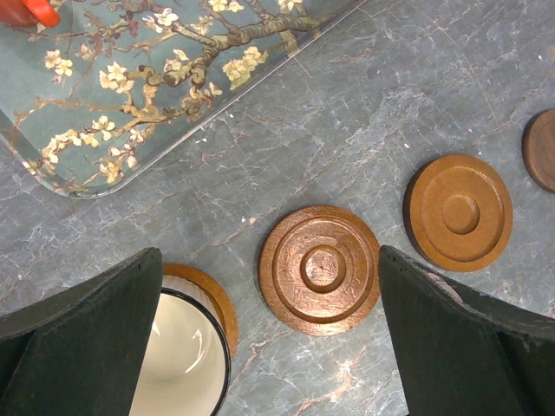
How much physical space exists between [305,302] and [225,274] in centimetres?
7.1

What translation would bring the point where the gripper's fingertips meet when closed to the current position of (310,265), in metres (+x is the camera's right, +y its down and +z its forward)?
(0.032, 0.030, 0.168)

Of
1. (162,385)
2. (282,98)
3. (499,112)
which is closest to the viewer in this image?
(162,385)

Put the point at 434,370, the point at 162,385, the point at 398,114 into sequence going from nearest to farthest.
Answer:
the point at 434,370
the point at 162,385
the point at 398,114

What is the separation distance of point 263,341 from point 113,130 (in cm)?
21.0

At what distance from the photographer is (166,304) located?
287 millimetres

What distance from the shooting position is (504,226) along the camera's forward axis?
35.4cm

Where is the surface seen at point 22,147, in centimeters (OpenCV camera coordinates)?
(-18.8, -4.5, 27.3)

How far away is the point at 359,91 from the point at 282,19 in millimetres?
95

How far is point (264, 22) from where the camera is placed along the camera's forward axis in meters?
0.330

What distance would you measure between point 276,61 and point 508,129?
0.803ft

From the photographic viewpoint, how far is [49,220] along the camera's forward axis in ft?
0.933

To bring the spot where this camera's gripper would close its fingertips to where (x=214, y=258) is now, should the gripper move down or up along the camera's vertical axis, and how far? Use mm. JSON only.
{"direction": "down", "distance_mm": 23}

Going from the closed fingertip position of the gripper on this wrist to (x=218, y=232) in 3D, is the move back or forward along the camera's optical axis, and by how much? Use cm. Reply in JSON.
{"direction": "forward", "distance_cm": 16.1}

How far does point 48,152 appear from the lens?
28.5 cm

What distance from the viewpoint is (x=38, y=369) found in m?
0.070

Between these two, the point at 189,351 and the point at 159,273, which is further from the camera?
the point at 189,351

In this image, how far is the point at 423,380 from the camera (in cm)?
10.5

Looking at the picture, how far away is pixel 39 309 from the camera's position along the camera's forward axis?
86mm

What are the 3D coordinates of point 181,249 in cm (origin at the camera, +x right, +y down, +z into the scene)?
(-7.8, 3.3, 30.3)

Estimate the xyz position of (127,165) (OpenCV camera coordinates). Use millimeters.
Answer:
(-120, -34, 297)

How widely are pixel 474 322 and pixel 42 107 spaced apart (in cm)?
32.3

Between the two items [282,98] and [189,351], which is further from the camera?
[282,98]

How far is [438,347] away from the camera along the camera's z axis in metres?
0.096

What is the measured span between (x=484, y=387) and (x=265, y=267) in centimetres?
23.7

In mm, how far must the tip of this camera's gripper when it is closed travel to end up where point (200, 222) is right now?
170
